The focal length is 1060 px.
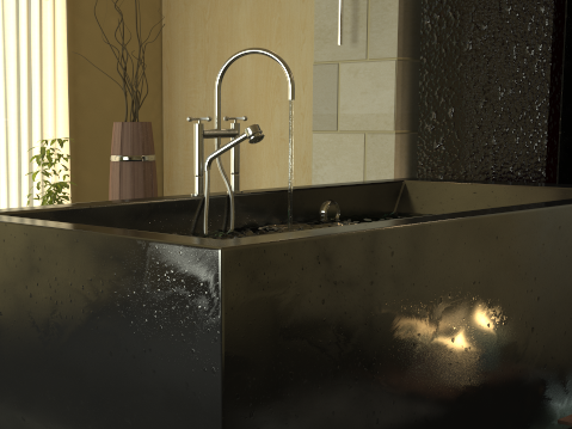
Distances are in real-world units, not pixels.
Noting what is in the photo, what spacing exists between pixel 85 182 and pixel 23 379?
130 inches

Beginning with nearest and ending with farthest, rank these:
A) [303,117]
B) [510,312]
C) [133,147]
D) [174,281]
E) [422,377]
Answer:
[174,281] < [422,377] < [510,312] < [133,147] < [303,117]

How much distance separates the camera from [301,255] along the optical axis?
2201 millimetres

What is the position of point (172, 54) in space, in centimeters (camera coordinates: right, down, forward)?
(-64, -90, 604)

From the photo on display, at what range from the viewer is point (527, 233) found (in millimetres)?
2877

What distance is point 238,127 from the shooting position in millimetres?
3477

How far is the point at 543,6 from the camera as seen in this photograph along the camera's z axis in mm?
4213

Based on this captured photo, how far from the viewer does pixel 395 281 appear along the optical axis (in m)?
2.46

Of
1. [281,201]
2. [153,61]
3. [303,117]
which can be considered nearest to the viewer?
[281,201]

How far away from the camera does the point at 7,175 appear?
209 inches

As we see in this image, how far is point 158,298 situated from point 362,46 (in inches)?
111

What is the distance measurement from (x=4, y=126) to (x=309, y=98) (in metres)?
1.55

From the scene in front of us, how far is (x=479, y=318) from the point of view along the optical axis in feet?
8.97

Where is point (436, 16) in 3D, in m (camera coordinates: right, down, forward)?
(0.61, -0.81, 4.53)

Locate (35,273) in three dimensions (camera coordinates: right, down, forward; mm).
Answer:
(-589, 136, 2444)

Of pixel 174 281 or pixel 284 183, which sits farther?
pixel 284 183

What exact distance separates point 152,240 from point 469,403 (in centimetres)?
103

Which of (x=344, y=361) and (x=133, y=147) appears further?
(x=133, y=147)

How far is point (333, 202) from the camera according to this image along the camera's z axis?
12.5 feet

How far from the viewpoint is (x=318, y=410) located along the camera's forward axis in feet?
7.47

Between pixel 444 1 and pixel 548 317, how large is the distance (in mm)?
1885

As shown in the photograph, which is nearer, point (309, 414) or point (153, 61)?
point (309, 414)

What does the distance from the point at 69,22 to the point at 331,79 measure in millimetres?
1576
